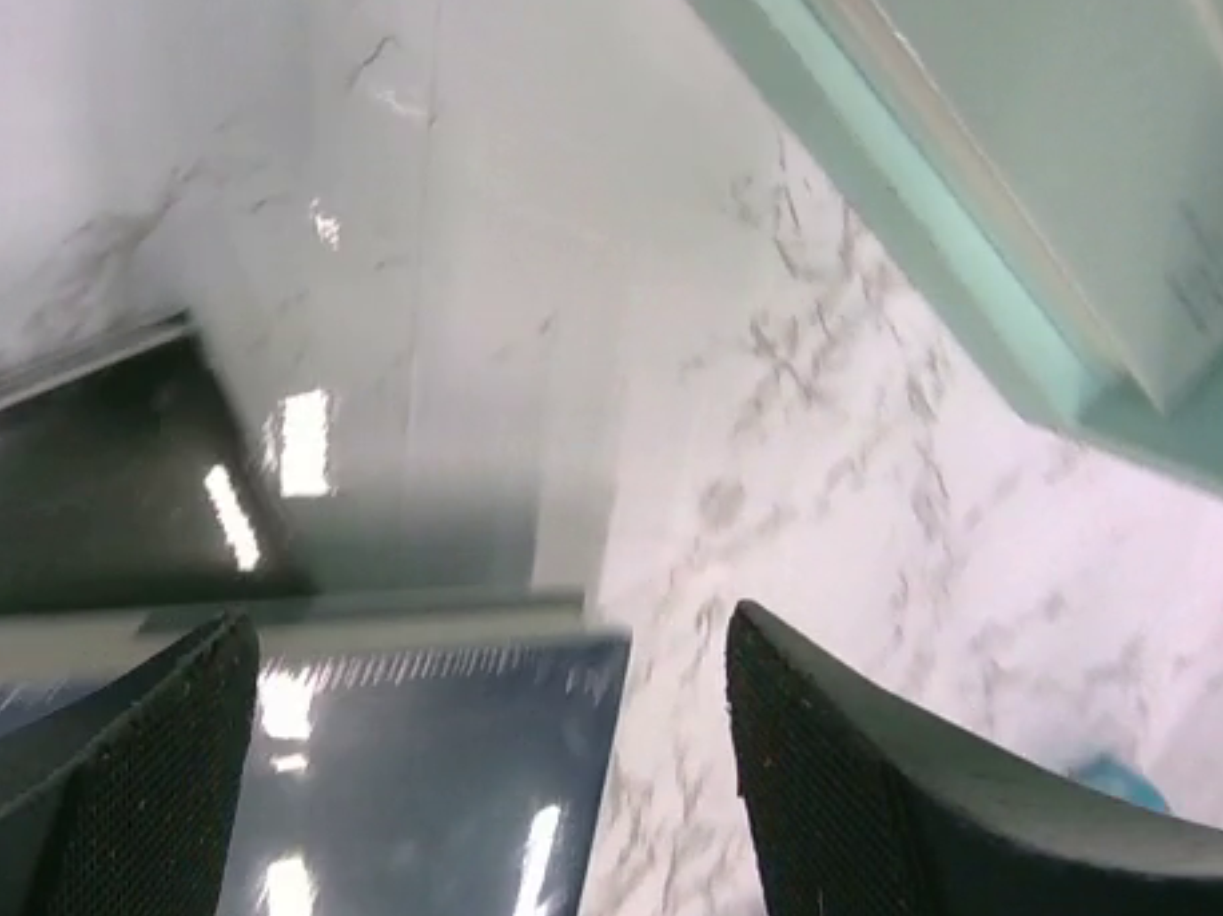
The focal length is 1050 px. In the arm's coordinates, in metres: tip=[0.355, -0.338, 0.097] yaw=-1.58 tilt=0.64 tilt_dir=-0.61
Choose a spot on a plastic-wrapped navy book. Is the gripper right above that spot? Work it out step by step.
Plastic-wrapped navy book: pixel (431, 751)
Spot straight below the gripper: (347, 473)
Offset right in the picture: about 0.003 m
Offset up in the picture: about -0.044 m
Picture right, in the arm's axes = (cos(yaw), sin(yaw)) = (cos(-1.58), sin(-1.58)) = (-0.009, -1.000)
Picture up, in the arm's axes = (-sin(yaw), cos(yaw)) = (1.000, -0.009)
Move = offset right * picture right + offset up * picture up = 0.003 * (-0.009, -1.000) + (-0.044) * (1.000, -0.009) = (-0.044, -0.003) m
New position = tip + move = (0.355, -0.338) + (-0.044, -0.003) = (0.311, -0.341) m
Length of the move = sqrt((-0.044)^2 + (-0.003)^2) = 0.044 m
Lined up (within 0.02 m)? 0.044 >= 0.02, so no
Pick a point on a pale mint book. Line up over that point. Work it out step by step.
Pale mint book: pixel (1096, 36)
Spot straight below the gripper: (347, 473)
Offset right in the picture: about 0.131 m
Offset up in the picture: about 0.081 m
Picture right, in the arm's axes = (cos(yaw), sin(yaw)) = (cos(-1.58), sin(-1.58)) = (-0.009, -1.000)
Picture up, in the arm's axes = (-sin(yaw), cos(yaw)) = (1.000, -0.009)
Move = offset right * picture right + offset up * picture up = 0.131 * (-0.009, -1.000) + 0.081 * (1.000, -0.009) = (0.080, -0.132) m
New position = tip + move = (0.355, -0.338) + (0.080, -0.132) = (0.435, -0.470) m
Length of the move = sqrt(0.080^2 + (-0.132)^2) = 0.154 m
Already lined up (within 0.02 m)? 0.154 >= 0.02, so no
